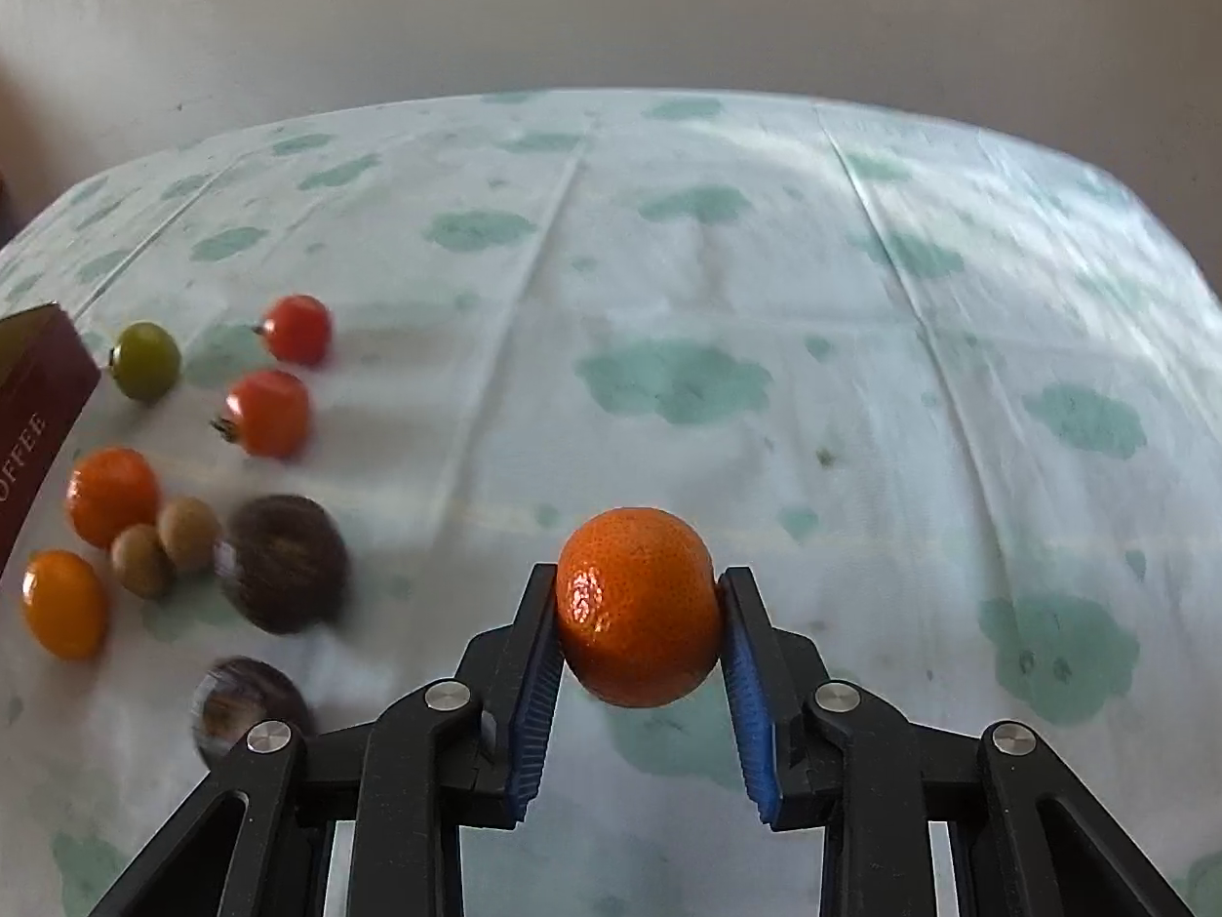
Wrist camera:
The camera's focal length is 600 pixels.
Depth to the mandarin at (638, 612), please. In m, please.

0.097 meters

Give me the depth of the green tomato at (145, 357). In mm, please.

203 millimeters

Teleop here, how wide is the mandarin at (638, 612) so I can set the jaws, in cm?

2.8 centimeters

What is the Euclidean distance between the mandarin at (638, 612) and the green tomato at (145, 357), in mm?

253 millimeters

